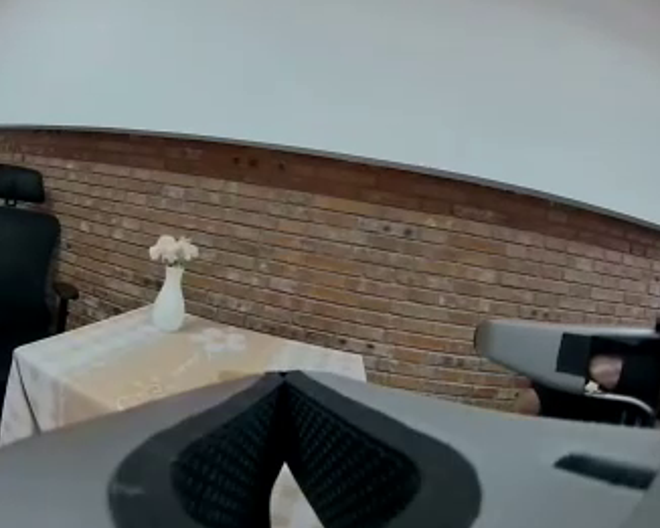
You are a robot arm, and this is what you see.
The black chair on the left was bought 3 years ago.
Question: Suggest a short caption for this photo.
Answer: White flowers on a cloth-covered table

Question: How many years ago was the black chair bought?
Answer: The black chair was bought 3 years ago.

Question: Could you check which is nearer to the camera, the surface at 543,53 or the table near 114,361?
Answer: The nearer one is the table near 114,361.

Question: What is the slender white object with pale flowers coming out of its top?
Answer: It is a vase.

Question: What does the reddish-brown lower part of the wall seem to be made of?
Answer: Brick

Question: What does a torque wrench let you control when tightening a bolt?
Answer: How much turning force is applied

